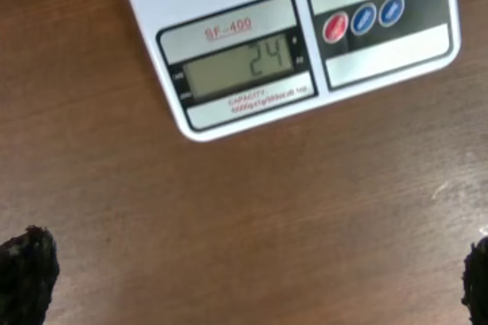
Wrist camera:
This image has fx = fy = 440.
Does the end effector need a leftward or rightward shift to align with the scale located at 297,10? Right
gripper pushed 30 centimeters where it points... still short of the scale located at 297,10? True or false? False
How much up-down offset separates the scale located at 297,10 from the TCP's approach line in the tool frame? 2.1 centimeters up
